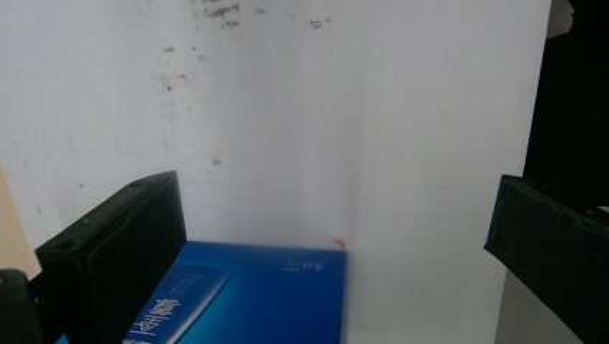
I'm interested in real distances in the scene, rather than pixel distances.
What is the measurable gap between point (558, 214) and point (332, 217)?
21.6 cm

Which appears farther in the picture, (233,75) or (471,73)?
(233,75)

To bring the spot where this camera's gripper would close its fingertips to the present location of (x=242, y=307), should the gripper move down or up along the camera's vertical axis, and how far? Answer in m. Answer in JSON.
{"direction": "down", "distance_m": 0.089}

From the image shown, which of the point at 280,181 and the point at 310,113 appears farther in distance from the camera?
the point at 280,181

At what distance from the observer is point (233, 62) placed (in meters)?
0.255

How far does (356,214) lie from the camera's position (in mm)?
276

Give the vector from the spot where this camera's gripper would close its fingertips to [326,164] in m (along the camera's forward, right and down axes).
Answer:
(0.155, 0.009, -0.013)

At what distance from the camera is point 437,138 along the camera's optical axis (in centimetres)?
24.6

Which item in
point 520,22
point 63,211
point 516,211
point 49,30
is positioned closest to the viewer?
point 516,211

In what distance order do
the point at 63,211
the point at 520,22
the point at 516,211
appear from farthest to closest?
the point at 63,211, the point at 520,22, the point at 516,211

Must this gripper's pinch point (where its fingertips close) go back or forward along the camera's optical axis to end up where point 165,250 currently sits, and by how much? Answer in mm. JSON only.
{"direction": "back", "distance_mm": 29}

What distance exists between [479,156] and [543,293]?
7.67 inches

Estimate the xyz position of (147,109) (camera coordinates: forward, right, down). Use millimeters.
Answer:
(281, -141, -56)

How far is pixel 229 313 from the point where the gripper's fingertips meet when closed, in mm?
148

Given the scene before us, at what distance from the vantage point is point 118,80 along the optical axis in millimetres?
277

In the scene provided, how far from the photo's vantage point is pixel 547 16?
0.212 metres

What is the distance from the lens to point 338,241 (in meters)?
0.286

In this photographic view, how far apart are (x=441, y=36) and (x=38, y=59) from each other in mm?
350

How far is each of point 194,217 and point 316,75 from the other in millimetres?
178

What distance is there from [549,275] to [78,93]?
0.357 m

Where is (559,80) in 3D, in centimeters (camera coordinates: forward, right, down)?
(33.9, 28.2, -10.0)

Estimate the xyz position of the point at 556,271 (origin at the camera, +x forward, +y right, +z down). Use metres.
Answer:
(0.070, 0.057, 0.023)

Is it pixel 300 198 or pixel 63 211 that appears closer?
pixel 300 198

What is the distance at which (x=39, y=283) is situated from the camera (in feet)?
0.185

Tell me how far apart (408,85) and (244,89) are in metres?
0.132

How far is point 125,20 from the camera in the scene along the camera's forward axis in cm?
26.0

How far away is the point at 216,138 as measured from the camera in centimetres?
27.7
